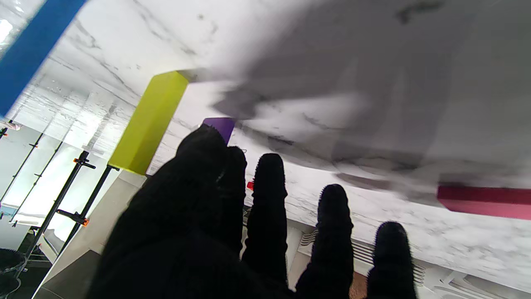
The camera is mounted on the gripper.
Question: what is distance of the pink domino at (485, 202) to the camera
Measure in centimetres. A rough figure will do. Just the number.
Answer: 9

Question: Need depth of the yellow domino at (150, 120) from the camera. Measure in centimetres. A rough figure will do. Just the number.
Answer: 9

